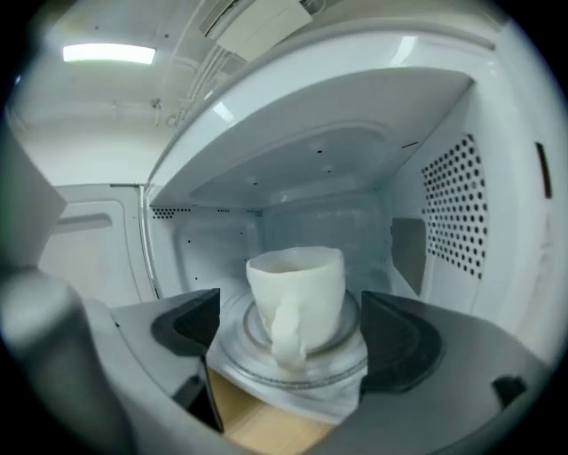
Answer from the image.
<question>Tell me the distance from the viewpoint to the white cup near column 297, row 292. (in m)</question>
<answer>0.097 meters</answer>
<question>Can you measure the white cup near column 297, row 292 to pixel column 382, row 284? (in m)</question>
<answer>0.189 meters</answer>
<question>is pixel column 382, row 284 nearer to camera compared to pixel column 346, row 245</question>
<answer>yep</answer>
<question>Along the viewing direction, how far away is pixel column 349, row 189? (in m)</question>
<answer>0.233 meters</answer>
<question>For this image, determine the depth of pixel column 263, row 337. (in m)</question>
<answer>0.133 meters</answer>
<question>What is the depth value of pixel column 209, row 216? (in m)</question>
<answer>0.224 meters</answer>
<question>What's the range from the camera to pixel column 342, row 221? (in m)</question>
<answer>0.270 meters</answer>
